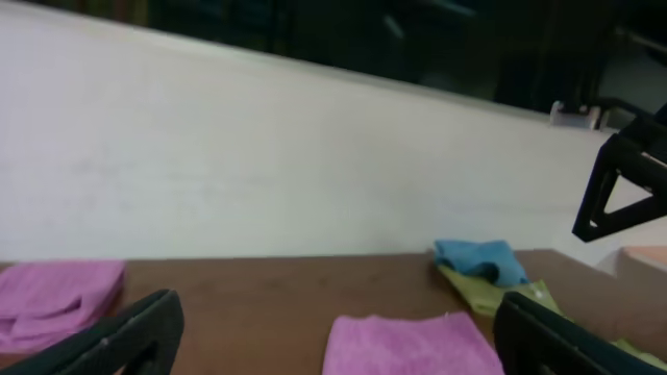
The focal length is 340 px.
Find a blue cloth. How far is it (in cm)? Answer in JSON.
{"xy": [485, 259], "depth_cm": 71.4}
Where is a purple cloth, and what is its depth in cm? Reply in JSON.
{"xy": [56, 293], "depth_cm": 38.9}
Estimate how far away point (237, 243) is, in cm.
65.7
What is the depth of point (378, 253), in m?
0.773
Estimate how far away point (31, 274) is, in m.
0.413
